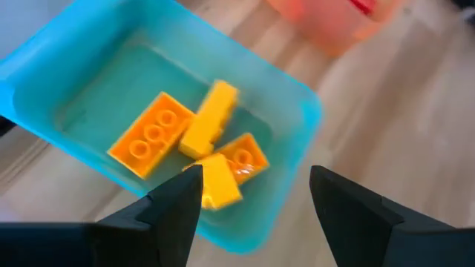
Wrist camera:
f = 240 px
Q1. So how far away from us is the teal bin near (297, 126) in this picture?
A1. Estimated at 0.198 metres.

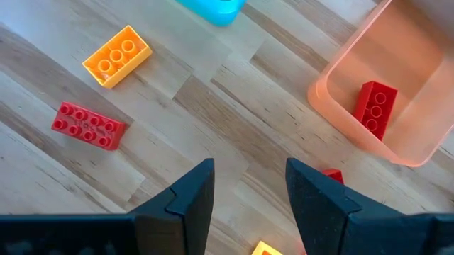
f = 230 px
Q2. So how far away from us is the orange bin near (404, 60) in this picture?
A2. Estimated at 0.288 metres.

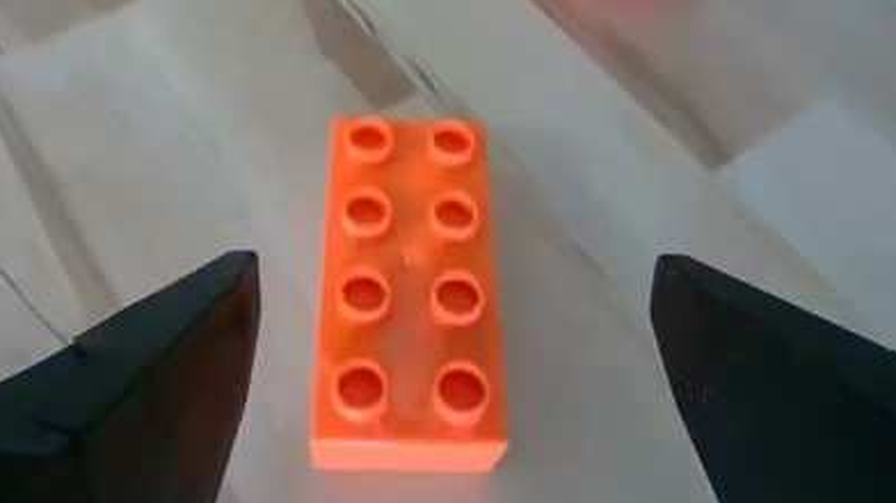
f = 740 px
Q3. So how far away from us is the orange-red oblong block in this picture?
A3. Estimated at 0.127 metres.

